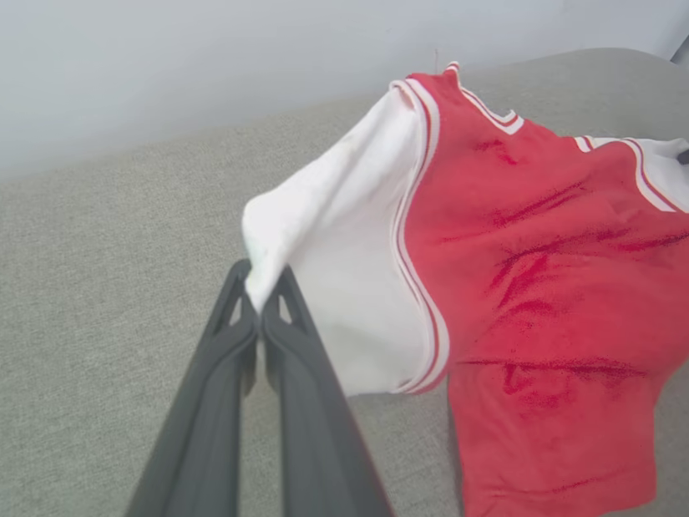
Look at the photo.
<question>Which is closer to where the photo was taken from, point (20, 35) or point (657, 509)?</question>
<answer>point (657, 509)</answer>
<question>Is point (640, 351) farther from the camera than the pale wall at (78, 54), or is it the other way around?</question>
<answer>the pale wall at (78, 54)</answer>
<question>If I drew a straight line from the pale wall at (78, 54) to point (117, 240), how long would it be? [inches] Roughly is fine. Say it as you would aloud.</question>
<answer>eleven inches</answer>
